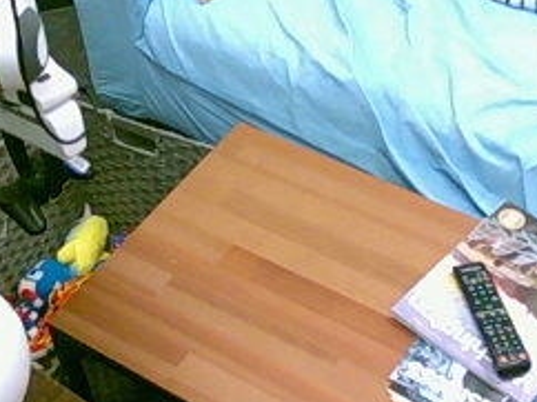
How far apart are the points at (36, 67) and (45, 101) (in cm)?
9.5
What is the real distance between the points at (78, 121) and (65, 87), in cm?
4.9
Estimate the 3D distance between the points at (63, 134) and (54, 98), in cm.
4.9
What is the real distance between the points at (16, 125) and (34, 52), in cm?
20.9
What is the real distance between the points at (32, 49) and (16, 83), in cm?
4.5
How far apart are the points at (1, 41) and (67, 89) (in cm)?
14.7
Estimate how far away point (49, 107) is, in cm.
116.2
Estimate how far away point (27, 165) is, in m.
1.330
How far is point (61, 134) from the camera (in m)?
1.183
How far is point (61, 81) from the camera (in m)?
1.181
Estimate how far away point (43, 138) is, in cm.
121.8
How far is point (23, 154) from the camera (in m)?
1.314
